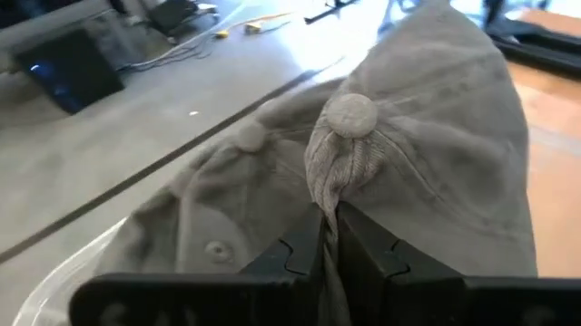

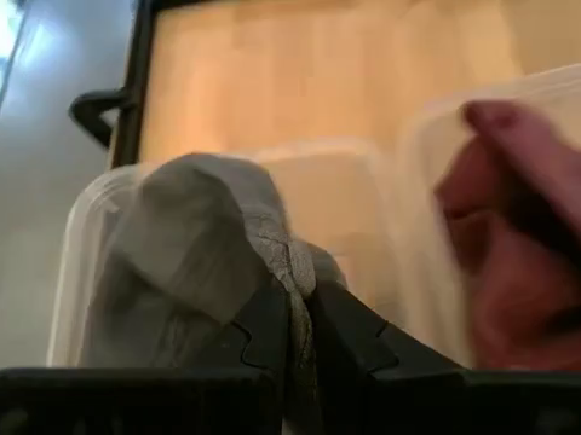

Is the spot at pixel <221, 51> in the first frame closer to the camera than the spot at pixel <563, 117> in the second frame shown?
nope

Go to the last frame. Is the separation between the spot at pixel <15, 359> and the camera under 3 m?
yep

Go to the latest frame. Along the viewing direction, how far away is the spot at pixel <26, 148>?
1.56 m

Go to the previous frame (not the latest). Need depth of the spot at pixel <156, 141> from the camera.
1.84 m

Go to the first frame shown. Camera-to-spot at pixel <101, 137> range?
1.96 m

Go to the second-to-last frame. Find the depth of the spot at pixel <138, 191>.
1.58 m

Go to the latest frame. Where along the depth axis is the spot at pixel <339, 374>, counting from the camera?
0.07 m

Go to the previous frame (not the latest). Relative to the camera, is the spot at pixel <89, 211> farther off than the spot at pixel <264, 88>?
nope

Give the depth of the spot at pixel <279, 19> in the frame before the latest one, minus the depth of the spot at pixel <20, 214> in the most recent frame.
1.24 m

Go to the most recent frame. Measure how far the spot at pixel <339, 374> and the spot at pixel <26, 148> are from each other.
1.89 m

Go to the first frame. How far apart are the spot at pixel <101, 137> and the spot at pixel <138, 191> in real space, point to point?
0.67 m

